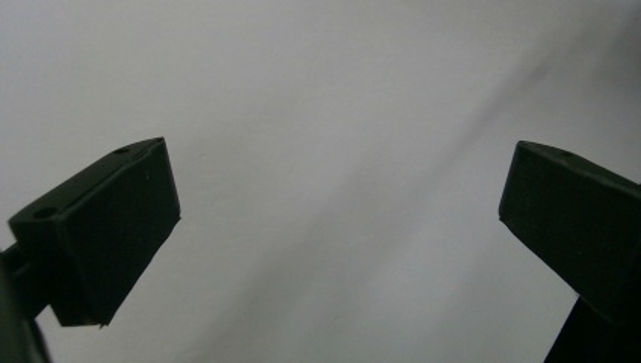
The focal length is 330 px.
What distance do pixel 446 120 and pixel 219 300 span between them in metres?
0.162

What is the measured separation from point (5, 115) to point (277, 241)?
17.3cm

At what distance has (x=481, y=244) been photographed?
0.543ft

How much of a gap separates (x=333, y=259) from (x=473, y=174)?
0.307 feet

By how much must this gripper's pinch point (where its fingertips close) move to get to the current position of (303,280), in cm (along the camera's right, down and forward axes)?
(-1.3, 5.1, 4.5)

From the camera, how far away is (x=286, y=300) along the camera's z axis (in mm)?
148

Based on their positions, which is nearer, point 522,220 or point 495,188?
point 522,220

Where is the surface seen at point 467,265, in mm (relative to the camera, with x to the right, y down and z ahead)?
(72, 41, 160)

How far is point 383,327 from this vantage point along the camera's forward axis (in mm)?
145

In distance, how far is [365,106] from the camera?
20.2cm

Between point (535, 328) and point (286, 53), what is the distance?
0.681ft

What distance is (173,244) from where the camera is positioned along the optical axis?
157mm

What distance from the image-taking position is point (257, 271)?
15.4 cm

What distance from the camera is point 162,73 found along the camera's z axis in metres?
0.206

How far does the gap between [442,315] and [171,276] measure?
12.5 centimetres

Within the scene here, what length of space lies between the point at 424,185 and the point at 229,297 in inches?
4.50

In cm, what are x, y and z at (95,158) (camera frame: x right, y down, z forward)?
(-12.1, -1.3, 17.6)

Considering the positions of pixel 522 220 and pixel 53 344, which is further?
pixel 53 344

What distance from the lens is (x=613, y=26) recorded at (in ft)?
0.824

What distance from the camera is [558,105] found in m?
0.211

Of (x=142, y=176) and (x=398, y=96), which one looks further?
(x=398, y=96)

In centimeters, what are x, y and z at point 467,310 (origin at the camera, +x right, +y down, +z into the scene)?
(6.8, 6.0, 15.1)

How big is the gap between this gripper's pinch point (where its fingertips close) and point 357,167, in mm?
76

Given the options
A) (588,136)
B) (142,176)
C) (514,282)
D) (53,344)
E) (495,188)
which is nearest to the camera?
(142,176)

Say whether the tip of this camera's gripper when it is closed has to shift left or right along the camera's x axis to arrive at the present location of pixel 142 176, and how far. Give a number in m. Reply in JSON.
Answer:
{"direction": "left", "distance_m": 0.046}

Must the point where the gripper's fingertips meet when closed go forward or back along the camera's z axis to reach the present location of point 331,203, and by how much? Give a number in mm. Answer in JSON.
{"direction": "forward", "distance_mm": 64}

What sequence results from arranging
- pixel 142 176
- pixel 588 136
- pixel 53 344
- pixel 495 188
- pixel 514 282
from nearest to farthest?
pixel 142 176
pixel 53 344
pixel 514 282
pixel 495 188
pixel 588 136
